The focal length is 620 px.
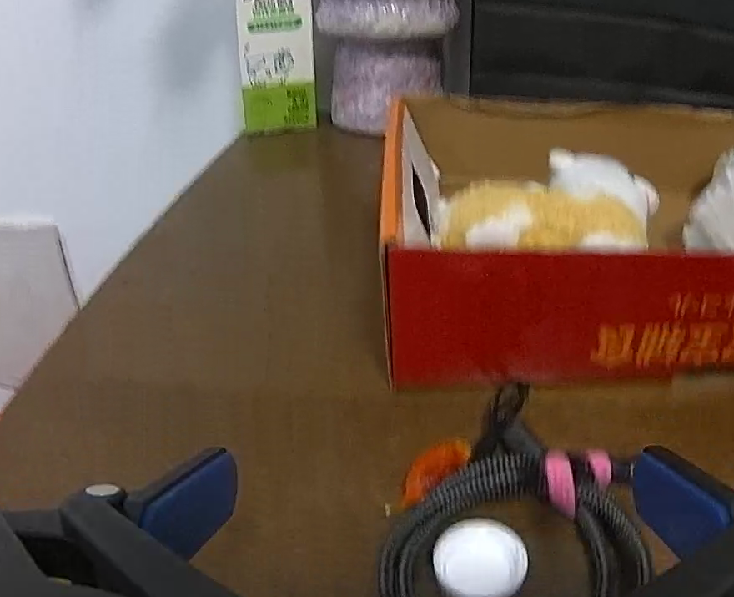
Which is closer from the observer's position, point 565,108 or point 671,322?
point 671,322

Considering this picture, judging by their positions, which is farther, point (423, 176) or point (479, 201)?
point (423, 176)

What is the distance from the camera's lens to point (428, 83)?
0.561m

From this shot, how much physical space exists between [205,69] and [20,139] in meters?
0.318

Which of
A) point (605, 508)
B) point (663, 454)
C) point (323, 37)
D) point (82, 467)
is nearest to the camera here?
point (663, 454)

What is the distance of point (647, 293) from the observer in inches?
9.20

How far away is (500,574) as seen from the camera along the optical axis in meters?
0.180

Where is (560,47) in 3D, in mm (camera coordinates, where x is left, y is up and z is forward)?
(-168, 225, 504)

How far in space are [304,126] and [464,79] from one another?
6.82 inches

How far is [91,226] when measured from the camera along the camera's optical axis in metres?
0.826

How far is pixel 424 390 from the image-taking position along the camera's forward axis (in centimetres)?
27.3

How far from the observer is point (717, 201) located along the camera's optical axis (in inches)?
12.60

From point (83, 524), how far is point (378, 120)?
1.727 ft

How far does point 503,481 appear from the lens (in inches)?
8.08

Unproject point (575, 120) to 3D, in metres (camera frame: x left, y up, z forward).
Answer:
(-0.150, 0.130, 0.422)

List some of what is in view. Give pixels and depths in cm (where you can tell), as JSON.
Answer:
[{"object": "milk carton", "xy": [273, 16], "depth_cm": 54.3}, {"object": "coiled black cable", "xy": [509, 516]}, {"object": "plush cat", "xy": [549, 210], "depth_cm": 27.3}, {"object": "red cardboard box", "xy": [651, 315], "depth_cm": 24.1}, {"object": "white round cap", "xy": [481, 561], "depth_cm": 18.4}]

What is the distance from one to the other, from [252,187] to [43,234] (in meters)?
0.528

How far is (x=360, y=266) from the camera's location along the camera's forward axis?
37.0cm
